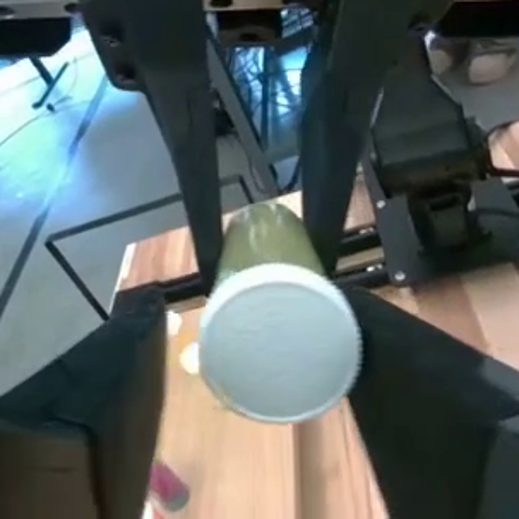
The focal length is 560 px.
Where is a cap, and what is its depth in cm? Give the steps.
Pixel: (278, 343)
Edge pixels: (201, 343), (360, 343)
Size in pixels = 360 - 201 = 159 px
Actual size ≈ 2.5 cm
Distance = focal length · actual size / size in pixels = 560 · 2.5 / 159 = 8.8 cm
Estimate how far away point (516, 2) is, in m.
0.171
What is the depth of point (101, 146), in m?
3.299
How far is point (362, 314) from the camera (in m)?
0.093
